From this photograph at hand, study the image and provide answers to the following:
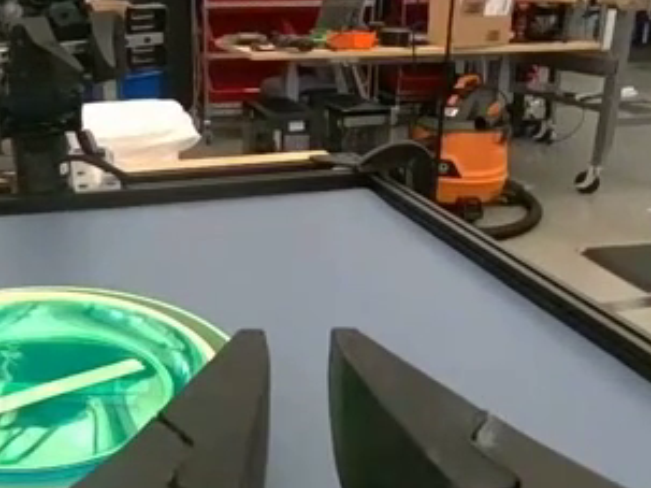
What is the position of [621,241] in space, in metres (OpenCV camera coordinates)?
(1.234, -0.009, 3.150)

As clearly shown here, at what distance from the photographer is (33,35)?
0.51m

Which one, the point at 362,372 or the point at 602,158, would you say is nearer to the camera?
the point at 362,372

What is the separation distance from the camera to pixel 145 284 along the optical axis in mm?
535

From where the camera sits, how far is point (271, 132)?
3214 mm

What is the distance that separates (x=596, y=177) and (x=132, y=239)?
3.59m

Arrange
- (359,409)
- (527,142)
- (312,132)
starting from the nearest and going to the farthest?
1. (359,409)
2. (312,132)
3. (527,142)

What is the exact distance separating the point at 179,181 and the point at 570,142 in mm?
4091

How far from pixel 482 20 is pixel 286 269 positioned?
3040 mm

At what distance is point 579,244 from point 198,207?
105.01 inches

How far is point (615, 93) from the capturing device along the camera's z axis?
370.5 centimetres

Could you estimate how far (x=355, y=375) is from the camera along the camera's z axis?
0.09 meters

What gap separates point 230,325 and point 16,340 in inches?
6.27

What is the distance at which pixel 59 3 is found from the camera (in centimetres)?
54.1

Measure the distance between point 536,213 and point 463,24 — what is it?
36.57 inches

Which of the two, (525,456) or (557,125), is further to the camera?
(557,125)

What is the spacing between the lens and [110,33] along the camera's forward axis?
54.6cm

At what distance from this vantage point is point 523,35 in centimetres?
371.9

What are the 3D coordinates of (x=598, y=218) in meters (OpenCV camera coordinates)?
(1.248, -0.120, 3.451)

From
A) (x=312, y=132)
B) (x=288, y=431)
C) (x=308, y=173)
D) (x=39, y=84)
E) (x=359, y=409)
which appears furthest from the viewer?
(x=312, y=132)

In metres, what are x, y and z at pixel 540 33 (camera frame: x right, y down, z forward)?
(1.088, -1.086, 3.778)

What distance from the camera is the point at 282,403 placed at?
15.42 inches

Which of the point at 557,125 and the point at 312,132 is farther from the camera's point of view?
the point at 557,125
